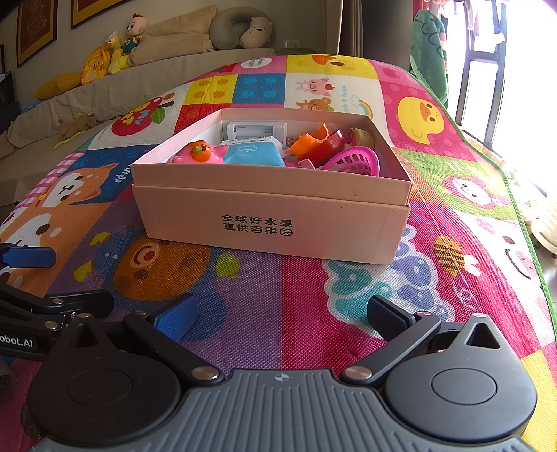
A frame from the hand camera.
Q: Find the distance between the light-blue soft tissue pack @ <252, 153> and the camera. Use a full sentence.
A: Seen from the camera, the light-blue soft tissue pack @ <252, 153> lies at a depth of 23.5 centimetres.
Q: If I'm looking through this camera, how far away is the white rectangular plastic case @ <256, 130>? Use a full sentence.
A: The camera's distance to the white rectangular plastic case @ <256, 130> comes out to 31.4 centimetres.
Q: Please determine how far apart point <483, 146> and the bright cartoon-patterned play mat @ <313, 278> are. Reply in plain English.
A: Straight-line distance, point <483, 146> to the bright cartoon-patterned play mat @ <313, 278>: 277.2 centimetres.
Q: distance camera the bright cartoon-patterned play mat @ <313, 278>
Use a full sentence.
A: The bright cartoon-patterned play mat @ <313, 278> sits 17.5 centimetres from the camera.
Q: Which sits further from the lens, the magenta plastic toy basket @ <354, 161> or the beige sofa @ <139, 80>? Use a full sentence.
A: Out of the beige sofa @ <139, 80> and the magenta plastic toy basket @ <354, 161>, the one further from the camera is the beige sofa.
Q: How far away from the viewer does the open pale-pink cardboard box @ <272, 216> sit? Use a full sentence.
A: The open pale-pink cardboard box @ <272, 216> lies at roughly 16.9 centimetres from the camera.
